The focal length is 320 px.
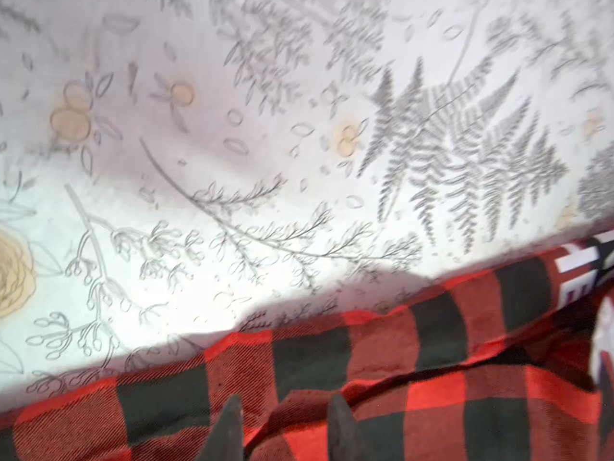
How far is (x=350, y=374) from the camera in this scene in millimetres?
180

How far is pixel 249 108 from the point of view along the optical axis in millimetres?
135

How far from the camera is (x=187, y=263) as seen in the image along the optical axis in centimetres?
14.4

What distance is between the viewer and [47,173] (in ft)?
0.376

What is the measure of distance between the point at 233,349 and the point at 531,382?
0.607 ft

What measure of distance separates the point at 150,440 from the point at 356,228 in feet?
0.463

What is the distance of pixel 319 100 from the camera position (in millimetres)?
145

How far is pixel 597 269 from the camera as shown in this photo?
236mm

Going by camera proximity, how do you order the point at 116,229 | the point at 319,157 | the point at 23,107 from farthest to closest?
the point at 319,157 > the point at 116,229 > the point at 23,107

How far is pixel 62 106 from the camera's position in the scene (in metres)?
0.111

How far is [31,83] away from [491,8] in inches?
8.03

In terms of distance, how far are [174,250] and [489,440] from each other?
215 mm

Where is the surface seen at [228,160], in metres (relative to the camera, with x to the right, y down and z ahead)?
(-0.034, -0.028, 0.138)

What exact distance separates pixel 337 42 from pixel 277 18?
0.028 m

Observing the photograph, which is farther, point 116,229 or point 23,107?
point 116,229

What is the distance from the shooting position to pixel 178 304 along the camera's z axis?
5.83 inches

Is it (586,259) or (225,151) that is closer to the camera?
(225,151)

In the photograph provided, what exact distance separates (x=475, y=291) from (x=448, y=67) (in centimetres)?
12.3

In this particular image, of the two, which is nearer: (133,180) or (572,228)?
(133,180)

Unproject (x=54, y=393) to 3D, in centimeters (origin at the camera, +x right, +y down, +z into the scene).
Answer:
(-11.3, 6.8, 13.8)

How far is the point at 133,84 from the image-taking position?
0.117 m

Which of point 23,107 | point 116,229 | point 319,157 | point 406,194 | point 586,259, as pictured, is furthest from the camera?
point 586,259

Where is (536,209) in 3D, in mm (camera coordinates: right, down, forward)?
(151, -13, 221)
